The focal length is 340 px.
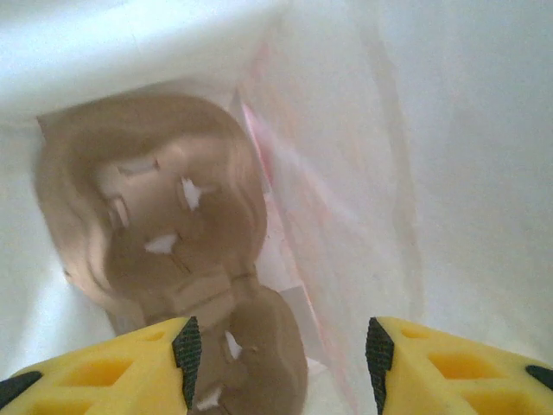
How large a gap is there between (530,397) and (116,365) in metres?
0.077

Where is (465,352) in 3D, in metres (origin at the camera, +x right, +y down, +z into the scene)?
(0.039, 0.030, 0.070)

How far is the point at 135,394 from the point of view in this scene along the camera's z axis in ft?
0.187

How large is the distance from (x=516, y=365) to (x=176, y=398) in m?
0.070

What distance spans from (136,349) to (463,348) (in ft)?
0.227

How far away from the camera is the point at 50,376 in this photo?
6.2 centimetres

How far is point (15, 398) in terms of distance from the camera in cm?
5.7

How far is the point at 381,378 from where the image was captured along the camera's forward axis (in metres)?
0.082

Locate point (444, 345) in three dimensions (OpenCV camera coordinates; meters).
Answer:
(0.036, 0.029, 0.072)

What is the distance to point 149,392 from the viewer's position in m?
0.062

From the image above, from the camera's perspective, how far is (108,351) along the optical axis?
72 mm

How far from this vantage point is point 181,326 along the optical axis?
83mm

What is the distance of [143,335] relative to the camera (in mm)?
79
